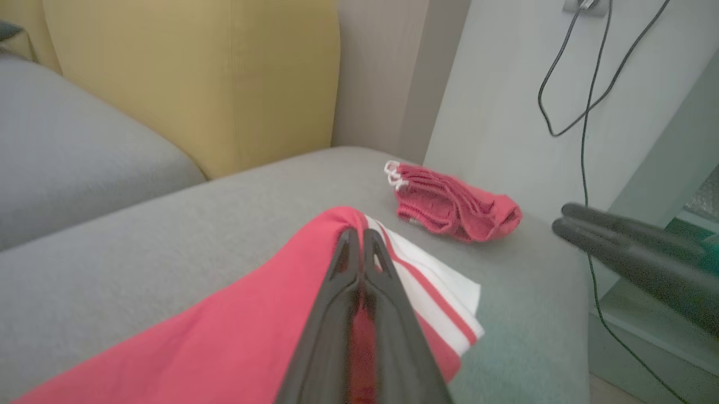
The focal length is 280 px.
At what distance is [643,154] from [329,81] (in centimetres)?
70.2

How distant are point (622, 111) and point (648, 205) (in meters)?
0.207

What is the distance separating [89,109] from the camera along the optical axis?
598 millimetres

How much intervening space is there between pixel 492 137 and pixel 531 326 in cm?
61.5

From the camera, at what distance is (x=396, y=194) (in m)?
0.351

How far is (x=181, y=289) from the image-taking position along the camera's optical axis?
0.706 ft

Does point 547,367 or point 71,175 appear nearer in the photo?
point 547,367

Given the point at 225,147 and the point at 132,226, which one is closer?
the point at 132,226

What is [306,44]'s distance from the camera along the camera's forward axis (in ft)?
1.730

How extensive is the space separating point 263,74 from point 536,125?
0.645m

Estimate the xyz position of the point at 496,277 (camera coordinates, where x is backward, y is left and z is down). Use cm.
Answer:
(-30.8, -15.5, 7.2)

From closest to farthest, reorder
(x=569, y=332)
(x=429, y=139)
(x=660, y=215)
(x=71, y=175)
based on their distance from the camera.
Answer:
(x=569, y=332) → (x=71, y=175) → (x=660, y=215) → (x=429, y=139)

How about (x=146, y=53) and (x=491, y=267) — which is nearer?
(x=491, y=267)

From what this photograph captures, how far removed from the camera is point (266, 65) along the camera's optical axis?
1.579 ft

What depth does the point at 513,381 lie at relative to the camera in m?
0.214

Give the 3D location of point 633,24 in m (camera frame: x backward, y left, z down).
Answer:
(-0.503, -0.543, -0.376)

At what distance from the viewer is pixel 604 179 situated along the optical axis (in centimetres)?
61.7

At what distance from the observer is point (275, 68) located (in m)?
0.497

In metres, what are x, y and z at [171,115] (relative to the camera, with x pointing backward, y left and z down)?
(-0.572, 0.401, -0.210)

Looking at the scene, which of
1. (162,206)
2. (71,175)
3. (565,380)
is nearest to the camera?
(565,380)

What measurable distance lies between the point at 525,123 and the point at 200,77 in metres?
0.736

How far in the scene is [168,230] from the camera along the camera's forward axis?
0.275 metres

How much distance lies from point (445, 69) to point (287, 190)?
59.3 centimetres
